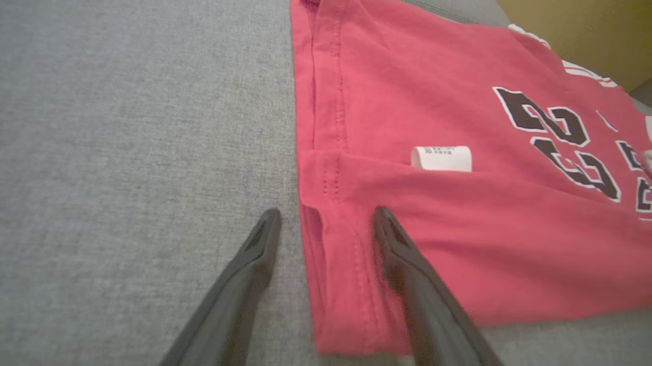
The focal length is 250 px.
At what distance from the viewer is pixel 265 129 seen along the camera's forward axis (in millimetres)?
115

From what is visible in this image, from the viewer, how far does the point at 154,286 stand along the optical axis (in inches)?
3.03

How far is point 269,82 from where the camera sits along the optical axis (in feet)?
0.430

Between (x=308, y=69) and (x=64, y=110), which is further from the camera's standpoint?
(x=308, y=69)

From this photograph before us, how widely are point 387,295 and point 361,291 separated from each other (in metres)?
0.013

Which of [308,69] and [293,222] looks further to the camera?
[308,69]

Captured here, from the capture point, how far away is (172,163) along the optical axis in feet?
0.316

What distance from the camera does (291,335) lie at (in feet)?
0.268

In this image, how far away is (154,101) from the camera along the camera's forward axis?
0.107 meters

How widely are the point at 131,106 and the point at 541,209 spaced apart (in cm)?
20.0

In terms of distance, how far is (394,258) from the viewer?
82mm

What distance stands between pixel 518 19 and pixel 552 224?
709 mm

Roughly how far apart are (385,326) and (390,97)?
120 mm

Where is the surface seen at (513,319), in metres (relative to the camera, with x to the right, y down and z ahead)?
(0.080, 0.054, 0.103)

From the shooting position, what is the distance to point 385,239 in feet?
0.290

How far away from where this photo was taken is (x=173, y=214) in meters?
0.088

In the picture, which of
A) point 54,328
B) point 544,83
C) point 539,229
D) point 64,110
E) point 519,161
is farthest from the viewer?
point 544,83

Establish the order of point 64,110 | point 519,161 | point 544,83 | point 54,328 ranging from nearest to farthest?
point 54,328
point 64,110
point 519,161
point 544,83

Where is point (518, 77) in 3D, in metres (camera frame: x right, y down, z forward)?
(0.160, -0.098, 0.200)

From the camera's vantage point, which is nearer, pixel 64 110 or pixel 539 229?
pixel 64 110

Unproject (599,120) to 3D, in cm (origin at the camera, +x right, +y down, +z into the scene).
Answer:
(22.7, -6.2, 19.4)

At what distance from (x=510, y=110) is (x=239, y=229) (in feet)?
0.635

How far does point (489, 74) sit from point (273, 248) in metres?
0.211
